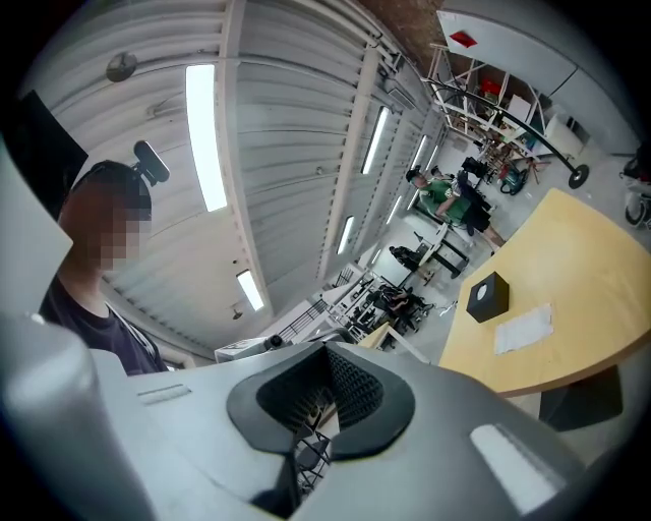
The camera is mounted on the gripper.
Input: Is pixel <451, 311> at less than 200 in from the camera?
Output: yes
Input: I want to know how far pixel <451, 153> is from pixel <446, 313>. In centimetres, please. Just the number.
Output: 578
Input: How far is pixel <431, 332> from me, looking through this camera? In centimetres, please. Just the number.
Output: 204
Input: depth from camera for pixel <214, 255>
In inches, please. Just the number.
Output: 72
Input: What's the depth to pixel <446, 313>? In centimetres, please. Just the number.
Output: 202
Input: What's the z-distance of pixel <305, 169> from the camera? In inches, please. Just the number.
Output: 82
